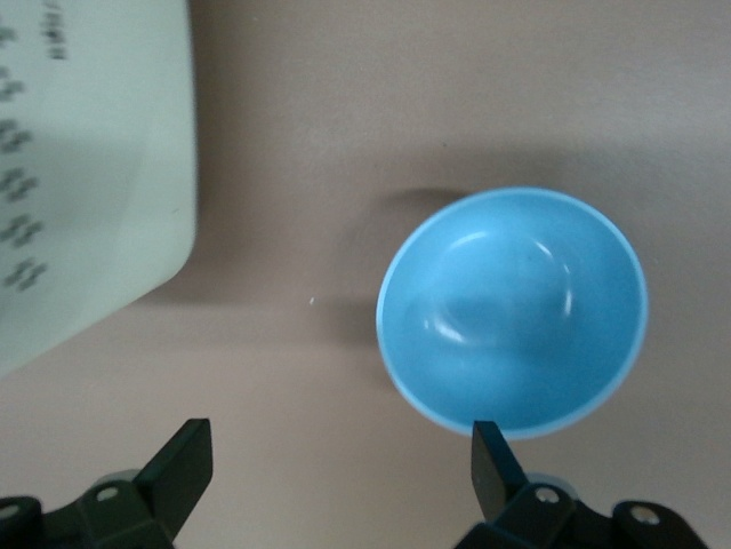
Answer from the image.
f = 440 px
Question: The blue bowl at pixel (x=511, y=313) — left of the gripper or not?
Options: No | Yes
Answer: No

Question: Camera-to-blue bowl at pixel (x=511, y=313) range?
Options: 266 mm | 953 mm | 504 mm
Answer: 266 mm

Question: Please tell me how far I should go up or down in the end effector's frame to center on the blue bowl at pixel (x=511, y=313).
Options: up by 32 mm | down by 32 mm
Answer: up by 32 mm

